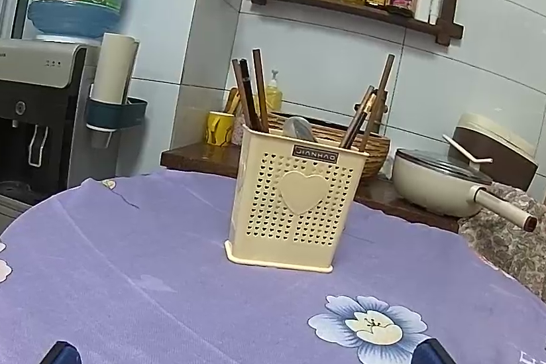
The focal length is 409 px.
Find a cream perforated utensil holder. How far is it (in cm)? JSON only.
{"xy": [289, 201], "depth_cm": 46.3}
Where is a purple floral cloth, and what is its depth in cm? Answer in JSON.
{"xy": [217, 328], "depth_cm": 34.6}
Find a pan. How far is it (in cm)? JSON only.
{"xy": [443, 185], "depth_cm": 91.0}
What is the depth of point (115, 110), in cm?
91.5
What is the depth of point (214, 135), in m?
1.309
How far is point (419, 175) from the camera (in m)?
0.944
